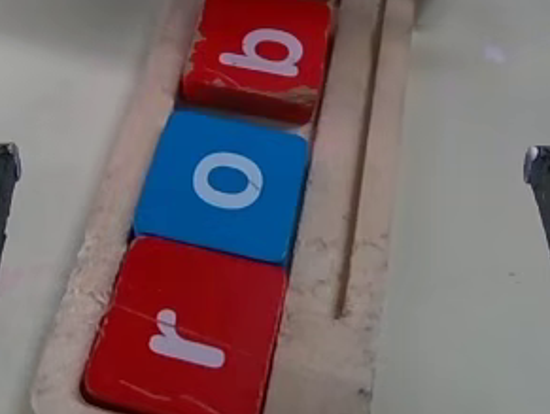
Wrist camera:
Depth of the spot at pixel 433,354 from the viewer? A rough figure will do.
6 inches
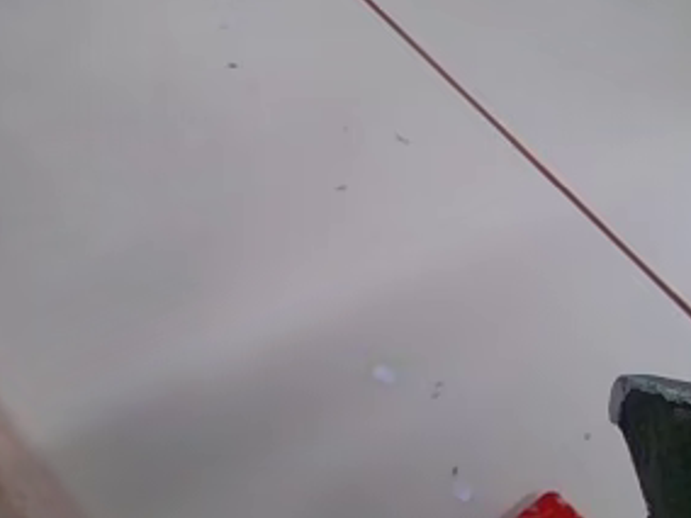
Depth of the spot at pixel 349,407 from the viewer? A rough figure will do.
9 inches
